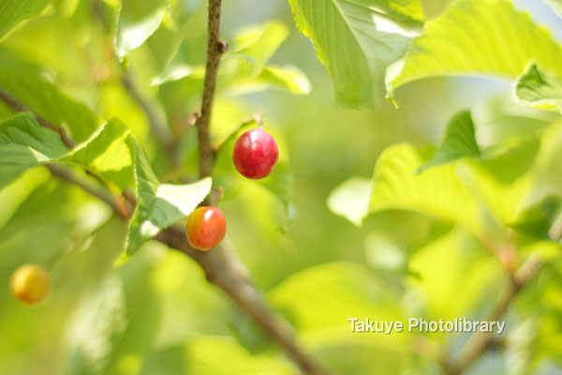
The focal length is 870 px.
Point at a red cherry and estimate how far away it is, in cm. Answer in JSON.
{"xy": [255, 154], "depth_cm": 20.1}
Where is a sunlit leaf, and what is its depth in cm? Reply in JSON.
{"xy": [332, 297], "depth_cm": 27.0}
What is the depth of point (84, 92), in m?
0.30
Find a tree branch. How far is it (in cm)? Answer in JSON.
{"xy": [153, 120], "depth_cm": 28.9}
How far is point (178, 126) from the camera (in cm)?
29.6
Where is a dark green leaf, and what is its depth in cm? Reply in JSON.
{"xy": [455, 142], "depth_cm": 20.6}
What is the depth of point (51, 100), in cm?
22.3
